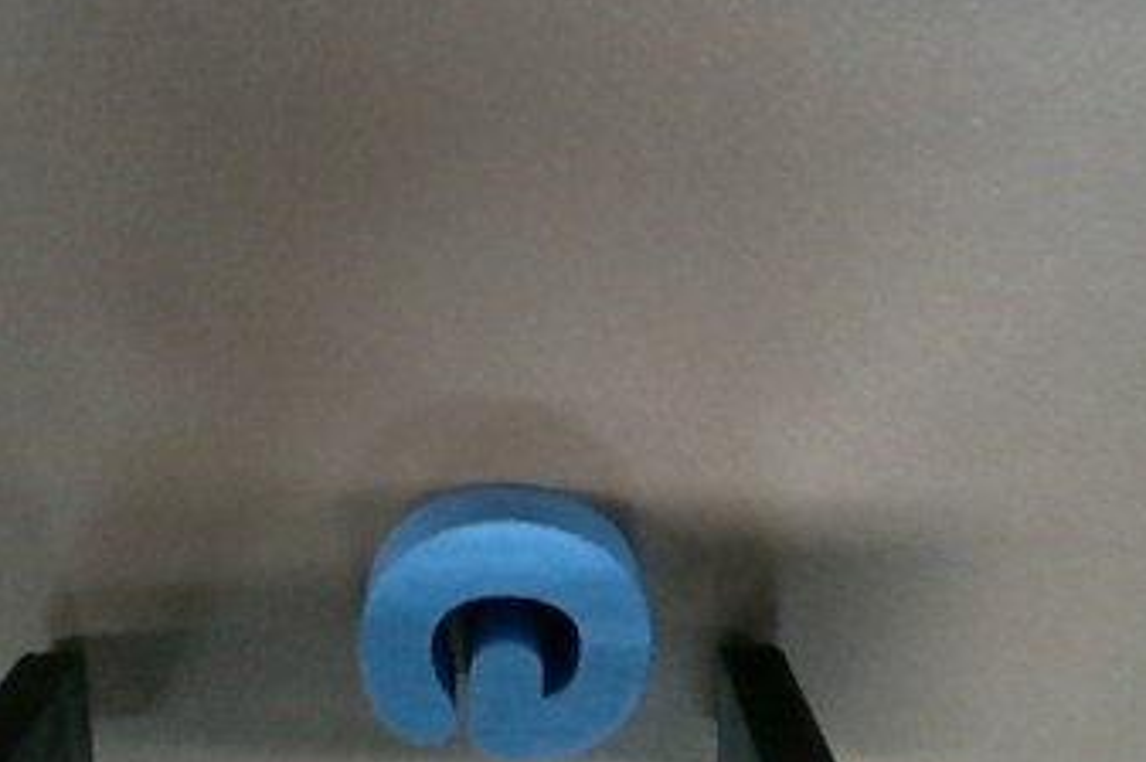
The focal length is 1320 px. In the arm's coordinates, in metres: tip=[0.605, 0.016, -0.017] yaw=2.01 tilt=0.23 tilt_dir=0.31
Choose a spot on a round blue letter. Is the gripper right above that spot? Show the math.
Round blue letter: pixel (508, 624)
Where the gripper would land: (403, 688)
Gap right in the picture ≈ 0.014 m
Gap up in the picture ≈ 0.024 m
Picture right, in the arm's axes = (cos(yaw), sin(yaw)) = (cos(2.01), sin(2.01)) = (-0.425, 0.905)
Picture up, in the arm's axes = (-sin(yaw), cos(yaw)) = (-0.905, -0.425)
Move = gap right × picture right + gap up × picture up = 0.014 × (-0.425, 0.905) + 0.024 × (-0.905, -0.425) = (-0.028, 0.002) m
Target = tip + move = (0.605, 0.016) + (-0.028, 0.002) = (0.577, 0.018) m
Distance to move = √((-0.028)² + 0.002²) = 0.028 m
Lined up (within 0.02 m)? 0.028 ≥ 0.02, so no
